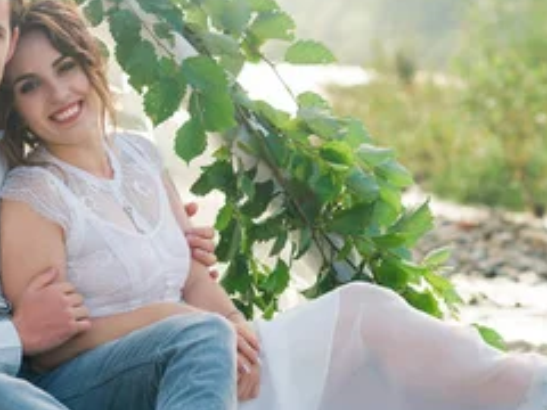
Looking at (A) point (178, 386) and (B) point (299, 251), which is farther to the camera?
(B) point (299, 251)

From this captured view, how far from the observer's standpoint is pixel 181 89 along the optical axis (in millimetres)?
4582

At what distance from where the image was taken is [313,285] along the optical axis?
502 centimetres

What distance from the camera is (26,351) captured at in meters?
3.81

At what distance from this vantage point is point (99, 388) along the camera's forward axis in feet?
12.5

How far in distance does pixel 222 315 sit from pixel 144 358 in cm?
39

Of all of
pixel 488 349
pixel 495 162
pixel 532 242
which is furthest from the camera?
pixel 495 162

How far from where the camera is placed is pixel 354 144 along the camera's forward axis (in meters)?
4.90

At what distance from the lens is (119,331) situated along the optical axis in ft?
12.9

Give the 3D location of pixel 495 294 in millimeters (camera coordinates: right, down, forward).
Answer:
(1194, 484, 8981)

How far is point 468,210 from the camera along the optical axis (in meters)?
12.6

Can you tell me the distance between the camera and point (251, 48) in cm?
491

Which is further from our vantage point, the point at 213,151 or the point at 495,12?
the point at 495,12

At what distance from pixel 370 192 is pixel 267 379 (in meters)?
0.78

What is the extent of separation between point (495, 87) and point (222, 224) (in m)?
8.03

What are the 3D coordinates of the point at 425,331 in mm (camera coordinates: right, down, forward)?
(389, 325, 4286)

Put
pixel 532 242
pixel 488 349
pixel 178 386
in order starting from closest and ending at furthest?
pixel 178 386
pixel 488 349
pixel 532 242

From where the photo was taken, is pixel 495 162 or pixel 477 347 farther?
pixel 495 162

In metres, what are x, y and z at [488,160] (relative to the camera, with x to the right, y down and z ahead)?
(1.67, -0.35, 12.95)

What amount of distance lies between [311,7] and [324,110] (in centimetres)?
4360

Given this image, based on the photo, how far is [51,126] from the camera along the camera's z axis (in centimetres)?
402

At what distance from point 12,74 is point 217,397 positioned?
0.97 meters

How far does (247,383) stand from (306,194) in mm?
869
